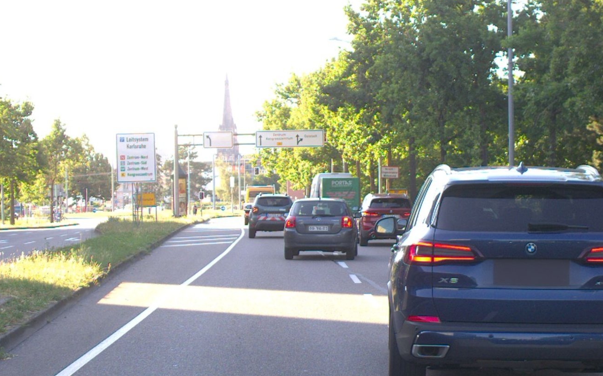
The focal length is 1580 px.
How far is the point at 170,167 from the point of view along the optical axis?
2516 inches

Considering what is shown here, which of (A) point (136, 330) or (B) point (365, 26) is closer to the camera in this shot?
(A) point (136, 330)

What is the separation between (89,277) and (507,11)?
28387 mm

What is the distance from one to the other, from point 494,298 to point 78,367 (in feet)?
15.8

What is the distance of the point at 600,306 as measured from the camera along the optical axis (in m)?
10.5

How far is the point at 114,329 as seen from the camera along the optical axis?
1777cm

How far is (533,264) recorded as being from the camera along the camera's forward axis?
1060cm

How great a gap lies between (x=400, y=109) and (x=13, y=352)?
2172 inches

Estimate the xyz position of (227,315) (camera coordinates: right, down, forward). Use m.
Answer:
(-0.94, 1.62, 20.17)

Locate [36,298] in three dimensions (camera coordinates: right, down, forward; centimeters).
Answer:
(-329, 136, 1955)

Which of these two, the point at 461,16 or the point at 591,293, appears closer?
the point at 591,293

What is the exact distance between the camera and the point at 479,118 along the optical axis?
62714mm

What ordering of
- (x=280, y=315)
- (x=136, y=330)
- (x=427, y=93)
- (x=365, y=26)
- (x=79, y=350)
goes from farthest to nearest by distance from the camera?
(x=365, y=26) → (x=427, y=93) → (x=280, y=315) → (x=136, y=330) → (x=79, y=350)

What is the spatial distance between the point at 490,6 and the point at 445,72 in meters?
3.33

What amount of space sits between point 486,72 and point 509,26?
1.69 m

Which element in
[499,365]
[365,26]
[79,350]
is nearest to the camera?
[499,365]

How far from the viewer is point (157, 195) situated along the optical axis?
75.2m

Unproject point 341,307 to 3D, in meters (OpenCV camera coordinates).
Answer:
(0.55, 1.62, 21.64)

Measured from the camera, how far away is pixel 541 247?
34.8 ft

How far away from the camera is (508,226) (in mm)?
10955

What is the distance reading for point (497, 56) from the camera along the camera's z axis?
49155 mm

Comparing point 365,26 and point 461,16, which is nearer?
point 461,16

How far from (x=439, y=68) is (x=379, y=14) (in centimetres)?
1923
